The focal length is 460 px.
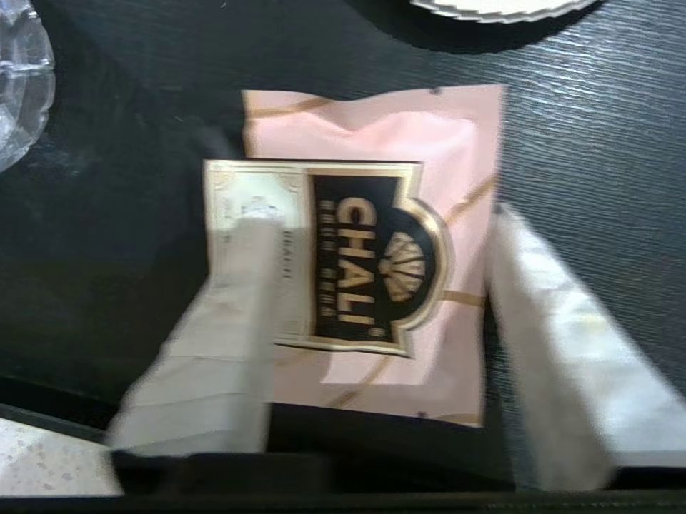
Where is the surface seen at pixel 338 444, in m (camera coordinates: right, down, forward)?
(-0.001, 0.053, 0.130)

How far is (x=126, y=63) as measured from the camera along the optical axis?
12.1 cm

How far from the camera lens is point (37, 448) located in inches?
5.39

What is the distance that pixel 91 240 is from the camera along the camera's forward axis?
5.07 inches

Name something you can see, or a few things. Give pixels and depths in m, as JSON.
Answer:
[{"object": "tea sachet", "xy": [377, 243], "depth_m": 0.108}]

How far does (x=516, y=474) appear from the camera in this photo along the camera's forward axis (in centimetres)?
12.9

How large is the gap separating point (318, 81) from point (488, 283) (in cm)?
6.5

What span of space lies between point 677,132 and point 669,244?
27 millimetres

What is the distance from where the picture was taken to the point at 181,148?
122 millimetres

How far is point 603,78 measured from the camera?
0.110 m

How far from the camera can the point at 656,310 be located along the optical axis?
117 millimetres

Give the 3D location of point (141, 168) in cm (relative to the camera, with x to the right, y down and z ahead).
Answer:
(-5.4, -2.4, 12.4)

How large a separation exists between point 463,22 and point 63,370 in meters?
0.147

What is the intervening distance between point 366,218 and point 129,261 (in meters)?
0.070

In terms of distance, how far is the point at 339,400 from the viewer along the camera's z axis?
11.7cm
